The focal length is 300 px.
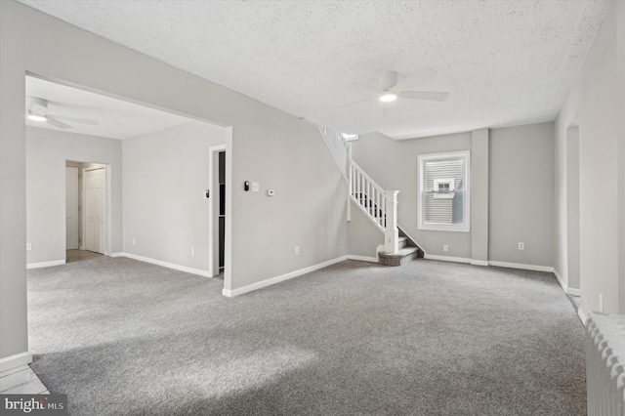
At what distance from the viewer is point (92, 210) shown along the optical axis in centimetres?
730

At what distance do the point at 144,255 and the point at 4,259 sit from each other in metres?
4.26

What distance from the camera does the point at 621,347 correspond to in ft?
3.39

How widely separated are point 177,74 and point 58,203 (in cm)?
470

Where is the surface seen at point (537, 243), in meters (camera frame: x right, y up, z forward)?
(4.03, -0.64, 5.34)

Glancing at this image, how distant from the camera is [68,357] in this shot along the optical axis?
2285mm

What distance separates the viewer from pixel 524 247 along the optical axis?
17.9 feet

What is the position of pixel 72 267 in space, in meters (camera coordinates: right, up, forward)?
(-4.43, -1.09, 5.50)

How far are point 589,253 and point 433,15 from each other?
101 inches

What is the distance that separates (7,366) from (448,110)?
219 inches

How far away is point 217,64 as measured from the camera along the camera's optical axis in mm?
3113

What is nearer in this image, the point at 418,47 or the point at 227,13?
the point at 227,13

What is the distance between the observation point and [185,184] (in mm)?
5305

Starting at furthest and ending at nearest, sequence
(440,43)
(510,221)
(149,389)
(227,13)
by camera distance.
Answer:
1. (510,221)
2. (440,43)
3. (227,13)
4. (149,389)

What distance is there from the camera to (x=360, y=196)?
675 centimetres

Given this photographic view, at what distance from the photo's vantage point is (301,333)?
2727mm

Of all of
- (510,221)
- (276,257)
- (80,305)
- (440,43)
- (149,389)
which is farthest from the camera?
(510,221)

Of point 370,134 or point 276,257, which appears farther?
point 370,134

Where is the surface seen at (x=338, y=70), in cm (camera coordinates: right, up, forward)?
(28, 149, 324)

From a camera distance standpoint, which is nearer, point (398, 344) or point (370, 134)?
point (398, 344)

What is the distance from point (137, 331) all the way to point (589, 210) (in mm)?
4309

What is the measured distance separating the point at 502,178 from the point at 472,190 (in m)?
0.55

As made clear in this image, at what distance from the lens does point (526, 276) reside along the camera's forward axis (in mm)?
4832
